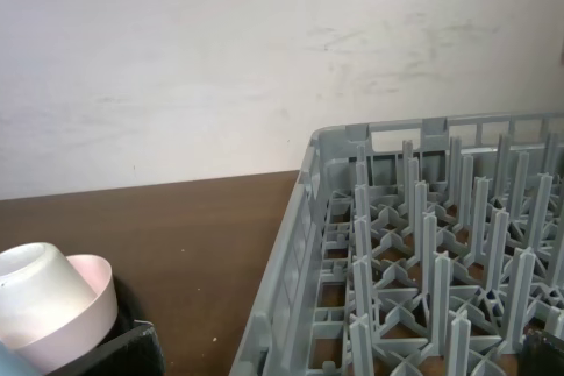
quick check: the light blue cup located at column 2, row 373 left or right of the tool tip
The answer is left.
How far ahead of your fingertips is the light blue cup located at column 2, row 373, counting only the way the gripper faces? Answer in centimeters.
About 9.6 cm, forward only.
